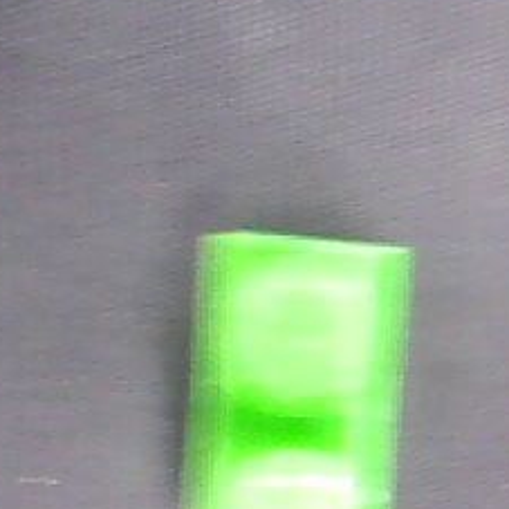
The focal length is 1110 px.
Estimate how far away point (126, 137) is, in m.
0.214
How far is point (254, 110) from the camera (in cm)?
21.5
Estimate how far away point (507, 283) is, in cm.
22.2
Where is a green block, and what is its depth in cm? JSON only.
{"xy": [299, 341], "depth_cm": 17.2}
